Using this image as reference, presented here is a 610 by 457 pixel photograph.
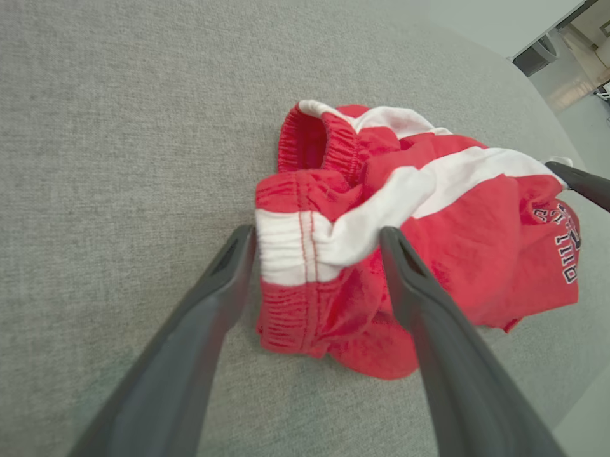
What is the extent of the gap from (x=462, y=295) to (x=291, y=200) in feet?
0.299

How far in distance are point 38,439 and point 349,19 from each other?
13.08 inches

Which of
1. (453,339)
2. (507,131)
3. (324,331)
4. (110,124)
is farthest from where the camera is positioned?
(507,131)

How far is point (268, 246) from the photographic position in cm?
9.1

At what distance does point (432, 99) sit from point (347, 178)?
0.201 metres

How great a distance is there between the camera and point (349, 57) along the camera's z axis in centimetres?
23.9

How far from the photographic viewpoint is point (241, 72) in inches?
7.05

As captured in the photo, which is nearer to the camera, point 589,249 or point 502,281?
point 502,281

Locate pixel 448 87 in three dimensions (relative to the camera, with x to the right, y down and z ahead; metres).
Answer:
(0.148, -0.145, 0.308)

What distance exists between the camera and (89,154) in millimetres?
125

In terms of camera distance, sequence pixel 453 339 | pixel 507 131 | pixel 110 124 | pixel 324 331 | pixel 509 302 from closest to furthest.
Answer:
pixel 453 339
pixel 324 331
pixel 110 124
pixel 509 302
pixel 507 131

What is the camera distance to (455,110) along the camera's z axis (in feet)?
0.960

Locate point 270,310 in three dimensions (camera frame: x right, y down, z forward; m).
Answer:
(-0.011, 0.026, 0.098)

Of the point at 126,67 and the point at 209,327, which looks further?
the point at 126,67

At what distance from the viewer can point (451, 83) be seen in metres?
0.315

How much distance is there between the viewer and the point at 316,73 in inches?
8.33

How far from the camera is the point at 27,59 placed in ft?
0.413

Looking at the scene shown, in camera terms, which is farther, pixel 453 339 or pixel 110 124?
pixel 110 124

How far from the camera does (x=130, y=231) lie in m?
0.124

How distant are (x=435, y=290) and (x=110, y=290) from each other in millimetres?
111

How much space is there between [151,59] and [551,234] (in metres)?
0.238

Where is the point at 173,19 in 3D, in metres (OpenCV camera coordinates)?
(-0.075, -0.121, 0.171)
